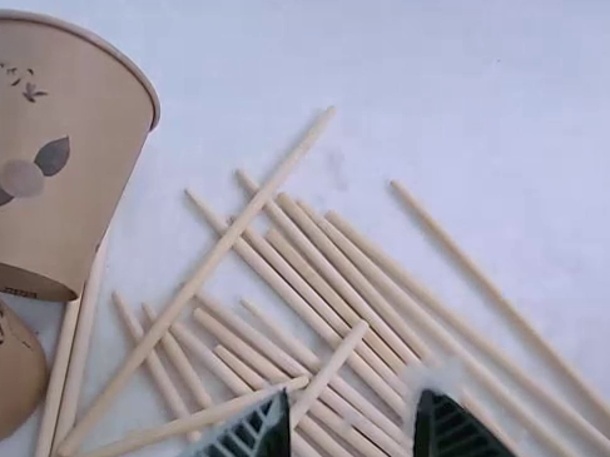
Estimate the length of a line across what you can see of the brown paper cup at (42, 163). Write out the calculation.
Real span ≈ 8.1 cm
Edge pixels: (20, 294), (67, 24)
Span in the image = sqrt((67 - 20)^2 + (294 - 24)^2) = 274 px
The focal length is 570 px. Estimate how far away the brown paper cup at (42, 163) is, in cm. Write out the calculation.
Depth = focal length * real span / span in the image = 570 * 8.1 / 274 = 16.9 cm
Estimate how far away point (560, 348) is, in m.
0.222
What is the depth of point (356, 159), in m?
0.235
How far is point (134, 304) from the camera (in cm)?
20.5
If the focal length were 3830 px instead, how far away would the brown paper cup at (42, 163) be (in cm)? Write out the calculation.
Depth = focal length * real span / span in the image = 3830 * 8.1 / 274 = 113.2 cm
